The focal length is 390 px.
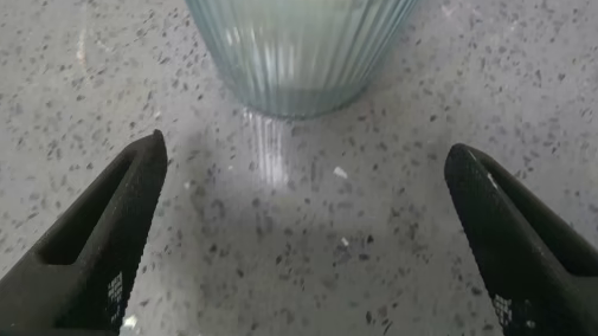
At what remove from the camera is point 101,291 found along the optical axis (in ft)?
0.244

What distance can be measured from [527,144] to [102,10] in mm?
190

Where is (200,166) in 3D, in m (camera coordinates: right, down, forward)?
(-0.039, -0.001, 0.149)

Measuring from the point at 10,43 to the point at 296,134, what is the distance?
0.133 metres

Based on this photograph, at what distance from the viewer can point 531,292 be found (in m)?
0.083

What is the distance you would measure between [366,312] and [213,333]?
0.055 metres

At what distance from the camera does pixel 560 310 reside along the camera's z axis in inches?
2.92

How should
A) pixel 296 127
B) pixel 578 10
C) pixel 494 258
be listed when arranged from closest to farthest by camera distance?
pixel 494 258 → pixel 296 127 → pixel 578 10

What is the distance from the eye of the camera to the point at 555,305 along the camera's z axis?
7.6cm

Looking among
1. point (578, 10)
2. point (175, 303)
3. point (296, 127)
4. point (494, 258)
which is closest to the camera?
point (494, 258)

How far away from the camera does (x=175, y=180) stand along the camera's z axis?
147mm

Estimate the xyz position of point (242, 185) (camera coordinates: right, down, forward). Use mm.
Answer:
(-22, 7, 148)

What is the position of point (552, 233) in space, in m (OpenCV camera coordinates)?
(0.055, 0.014, 0.086)

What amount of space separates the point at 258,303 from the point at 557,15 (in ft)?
0.583

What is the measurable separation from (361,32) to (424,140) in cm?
6.5

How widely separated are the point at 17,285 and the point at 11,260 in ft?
0.302

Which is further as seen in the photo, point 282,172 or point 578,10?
point 578,10

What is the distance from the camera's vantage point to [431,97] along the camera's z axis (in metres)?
0.163

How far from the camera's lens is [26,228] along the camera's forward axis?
139 millimetres

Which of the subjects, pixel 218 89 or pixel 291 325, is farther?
pixel 218 89

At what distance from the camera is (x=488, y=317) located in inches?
5.53

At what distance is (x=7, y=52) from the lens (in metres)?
0.158

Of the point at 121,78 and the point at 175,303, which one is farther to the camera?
the point at 121,78
